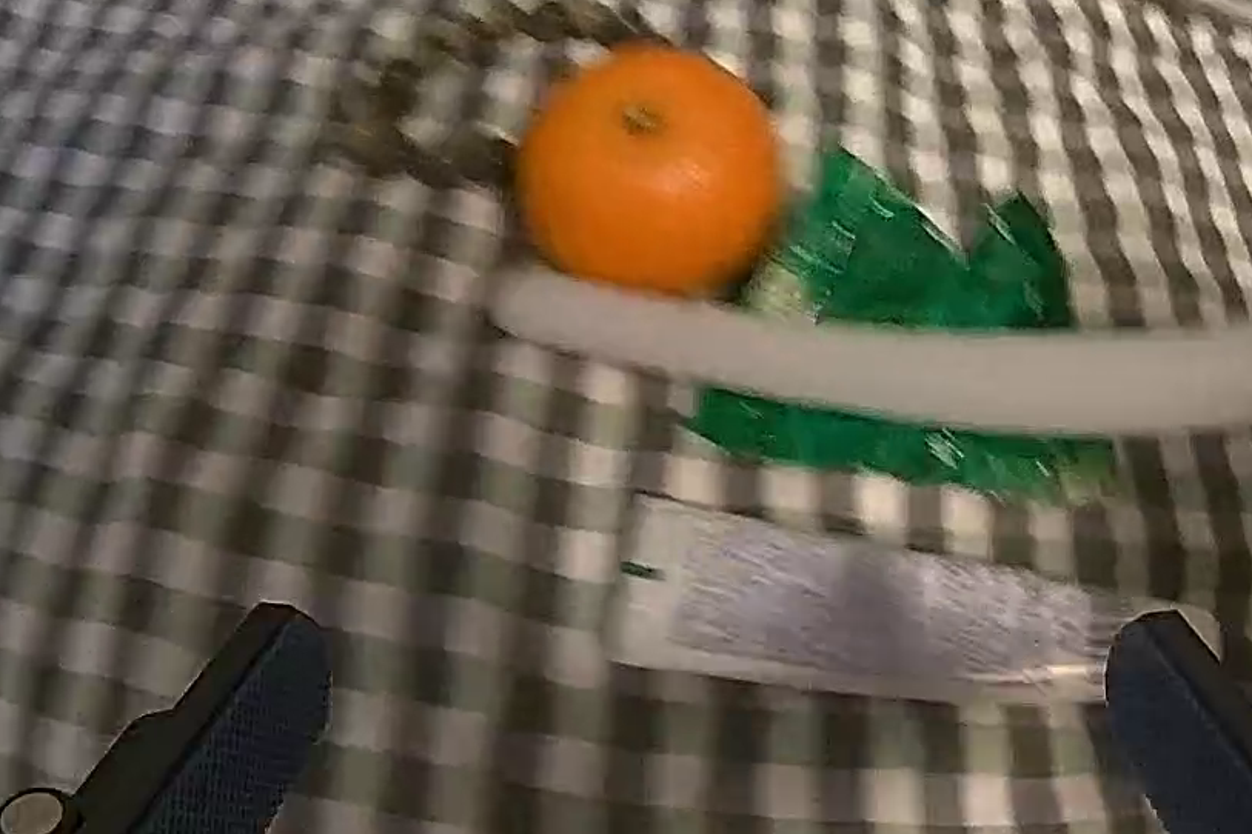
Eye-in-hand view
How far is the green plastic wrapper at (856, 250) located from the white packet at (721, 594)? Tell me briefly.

Roughly 7.6 centimeters.

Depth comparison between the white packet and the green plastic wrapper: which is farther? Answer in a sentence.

The green plastic wrapper is deeper.

